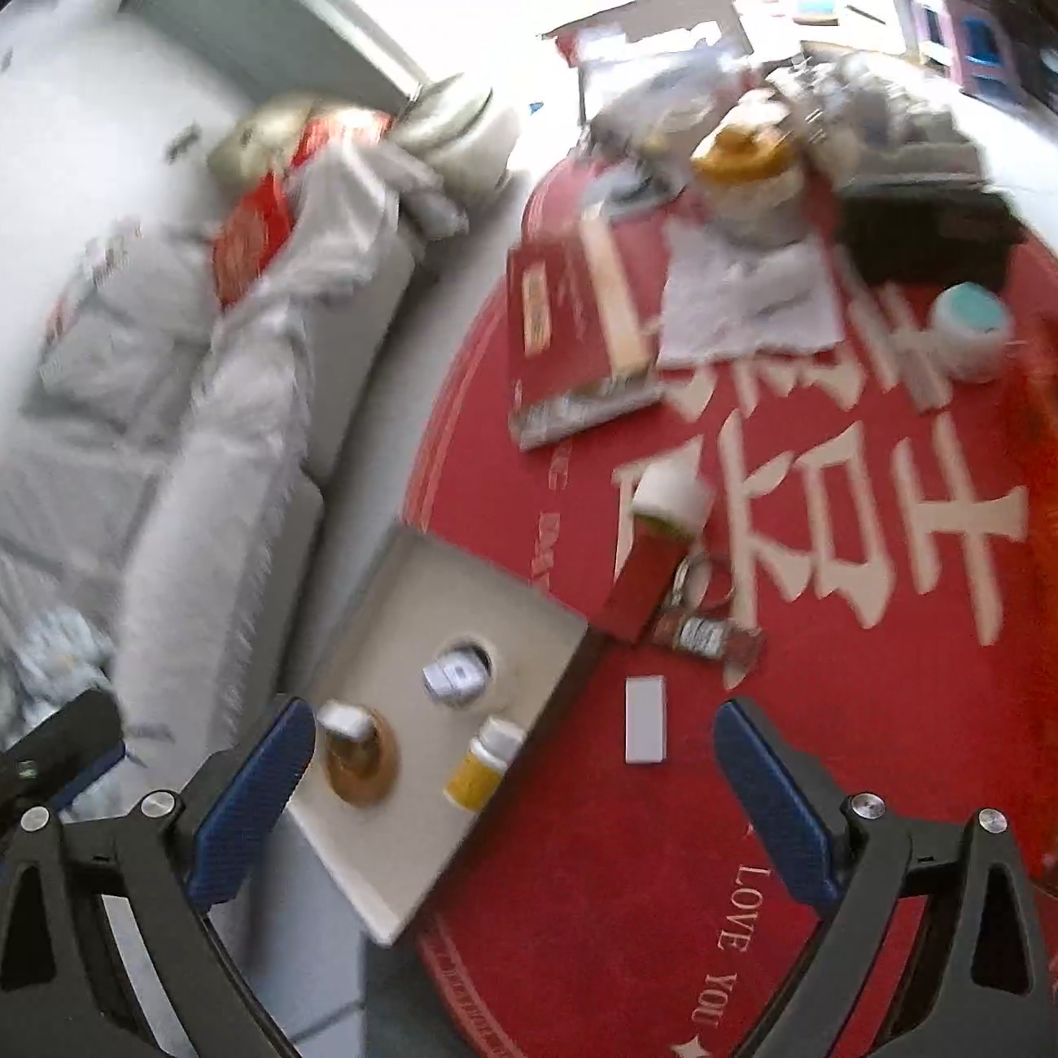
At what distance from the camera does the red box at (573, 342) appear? Around 38.9 cm.
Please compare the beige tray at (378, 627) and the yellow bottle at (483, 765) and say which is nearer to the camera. That's the yellow bottle.
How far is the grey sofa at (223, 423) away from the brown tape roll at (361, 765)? About 83.4 cm apart.
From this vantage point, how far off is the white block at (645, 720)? Around 26.9 cm.
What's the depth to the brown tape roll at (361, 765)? 35.9 cm from the camera.
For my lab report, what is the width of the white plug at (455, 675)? Looks like 4.9 cm.
